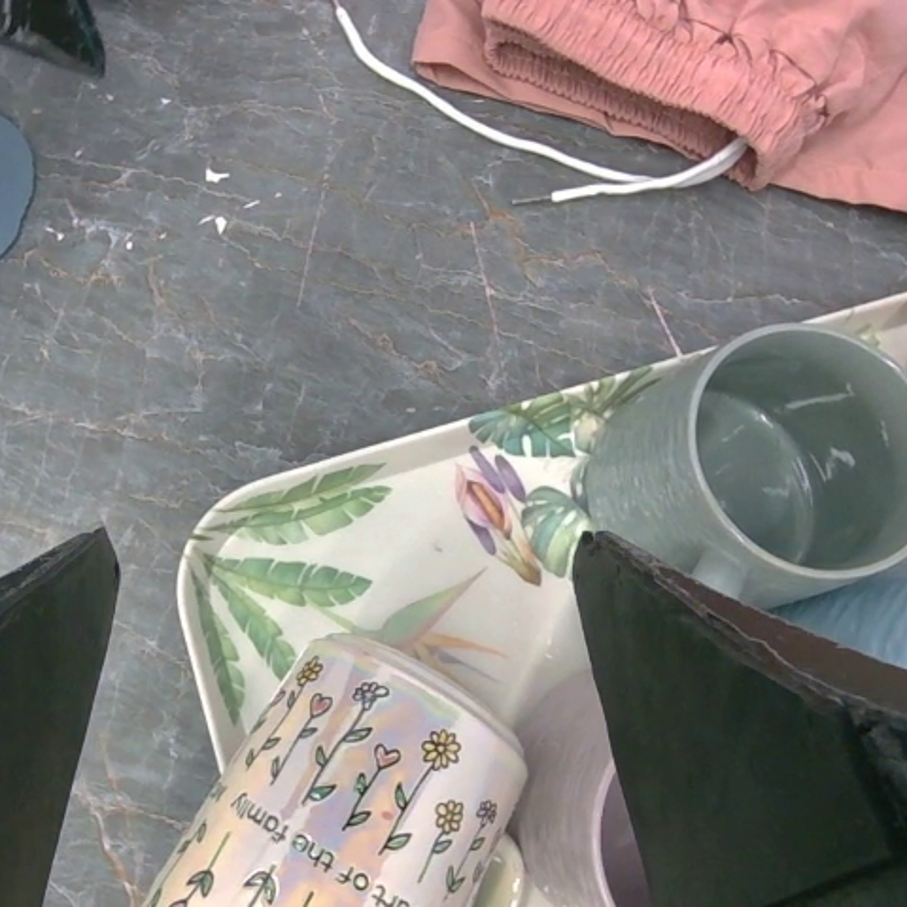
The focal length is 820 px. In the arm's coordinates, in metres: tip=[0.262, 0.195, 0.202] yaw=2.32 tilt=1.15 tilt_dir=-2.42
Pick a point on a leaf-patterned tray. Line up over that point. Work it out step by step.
Leaf-patterned tray: pixel (403, 543)
Going straight down, the gripper lands at: (314, 617)
Gap right in the picture ~ 0.036 m
Gap up in the picture ~ 0.030 m
Picture right, in the arm's axes = (cos(yaw), sin(yaw)) = (cos(2.32), sin(2.32)) = (-0.681, 0.732)
Picture up, in the arm's axes = (-sin(yaw), cos(yaw)) = (-0.732, -0.681)
Move = gap right * picture right + gap up * picture up = 0.036 * (-0.681, 0.732) + 0.030 * (-0.732, -0.681) = (-0.046, 0.006) m
Target = tip + move = (0.262, 0.195) + (-0.046, 0.006) = (0.216, 0.201) m
Length of the move = sqrt((-0.046)**2 + 0.006**2) = 0.046 m
Lined up to begin with (within 0.02 m)? 0.046 >= 0.02, so no
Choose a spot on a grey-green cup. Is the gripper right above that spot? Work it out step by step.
Grey-green cup: pixel (764, 477)
Going straight down, the gripper lands at: (314, 617)
Gap right in the picture ~ 0.188 m
Gap up in the picture ~ 0.057 m
Picture right, in the arm's axes = (cos(yaw), sin(yaw)) = (cos(2.32), sin(2.32)) = (-0.681, 0.732)
Picture up, in the arm's axes = (-sin(yaw), cos(yaw)) = (-0.732, -0.681)
Move = gap right * picture right + gap up * picture up = 0.188 * (-0.681, 0.732) + 0.057 * (-0.732, -0.681) = (-0.170, 0.099) m
Target = tip + move = (0.262, 0.195) + (-0.170, 0.099) = (0.092, 0.294) m
Length of the move = sqrt((-0.170)**2 + 0.099**2) = 0.197 m
Lined up (within 0.02 m)? 0.197 >= 0.02, so no
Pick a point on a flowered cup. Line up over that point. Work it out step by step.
Flowered cup: pixel (352, 817)
Going straight down, the gripper lands at: (314, 617)
Gap right in the picture ~ 0.009 m
Gap up in the picture ~ -0.061 m
Picture right, in the arm's axes = (cos(yaw), sin(yaw)) = (cos(2.32), sin(2.32)) = (-0.681, 0.732)
Picture up, in the arm's axes = (-sin(yaw), cos(yaw)) = (-0.732, -0.681)
Move = gap right * picture right + gap up * picture up = 0.009 * (-0.681, 0.732) + (-0.061) * (-0.732, -0.681) = (0.039, 0.048) m
Target = tip + move = (0.262, 0.195) + (0.039, 0.048) = (0.301, 0.243) m
Length of the move = sqrt(0.039**2 + 0.048**2) = 0.062 m
Lined up to begin with (within 0.02 m)? 0.062 >= 0.02, so no
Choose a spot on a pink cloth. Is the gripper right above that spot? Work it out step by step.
Pink cloth: pixel (887, 95)
Going straight down, the gripper lands at: (314, 617)
Gap right in the picture ~ 0.271 m
Gap up in the picture ~ 0.244 m
Picture right, in the arm's axes = (cos(yaw), sin(yaw)) = (cos(2.32), sin(2.32)) = (-0.681, 0.732)
Picture up, in the arm's axes = (-sin(yaw), cos(yaw)) = (-0.732, -0.681)
Move = gap right * picture right + gap up * picture up = 0.271 * (-0.681, 0.732) + 0.244 * (-0.732, -0.681) = (-0.363, 0.032) m
Target = tip + move = (0.262, 0.195) + (-0.363, 0.032) = (-0.101, 0.227) m
Length of the move = sqrt((-0.363)**2 + 0.032**2) = 0.364 m
Lined up (within 0.02 m)? 0.364 >= 0.02, so no
